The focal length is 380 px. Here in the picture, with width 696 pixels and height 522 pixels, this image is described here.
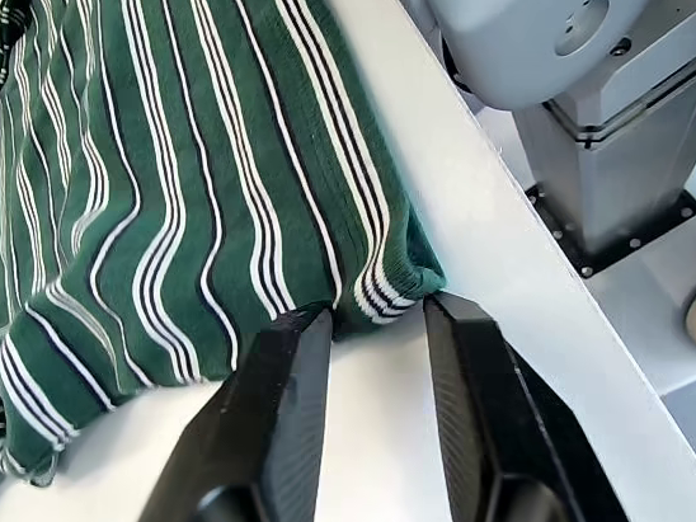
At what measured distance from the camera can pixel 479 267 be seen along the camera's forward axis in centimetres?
10.5

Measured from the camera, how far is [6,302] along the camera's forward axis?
0.249 meters

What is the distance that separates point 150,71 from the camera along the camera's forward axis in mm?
196

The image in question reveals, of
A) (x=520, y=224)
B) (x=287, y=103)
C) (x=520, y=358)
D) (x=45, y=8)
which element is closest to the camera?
(x=520, y=358)

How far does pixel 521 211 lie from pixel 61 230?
22.9 centimetres

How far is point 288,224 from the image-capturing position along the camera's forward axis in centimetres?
13.2

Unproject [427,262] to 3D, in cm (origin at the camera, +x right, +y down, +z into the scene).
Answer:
(2.2, 0.0, 10.4)

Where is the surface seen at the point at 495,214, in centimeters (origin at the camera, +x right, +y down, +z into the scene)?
(4.1, -1.3, 10.6)

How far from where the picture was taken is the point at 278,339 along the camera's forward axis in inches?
2.85

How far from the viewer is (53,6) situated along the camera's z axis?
0.308m

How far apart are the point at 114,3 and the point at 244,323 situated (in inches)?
8.37

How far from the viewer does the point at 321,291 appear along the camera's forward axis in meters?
0.115

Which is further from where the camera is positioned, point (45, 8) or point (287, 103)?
point (45, 8)

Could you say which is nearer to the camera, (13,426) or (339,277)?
(339,277)

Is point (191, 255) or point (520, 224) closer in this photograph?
point (520, 224)

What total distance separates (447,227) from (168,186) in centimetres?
12.6

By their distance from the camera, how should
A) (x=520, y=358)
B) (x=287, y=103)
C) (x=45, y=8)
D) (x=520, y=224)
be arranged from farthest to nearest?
(x=45, y=8) > (x=287, y=103) > (x=520, y=224) > (x=520, y=358)

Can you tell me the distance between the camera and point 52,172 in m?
0.250

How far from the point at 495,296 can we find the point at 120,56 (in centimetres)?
22.6

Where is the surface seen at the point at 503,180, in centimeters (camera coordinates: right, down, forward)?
(4.3, -2.2, 10.8)

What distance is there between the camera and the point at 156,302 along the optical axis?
150 millimetres

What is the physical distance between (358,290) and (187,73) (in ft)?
0.468

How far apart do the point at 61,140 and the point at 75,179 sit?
0.057m
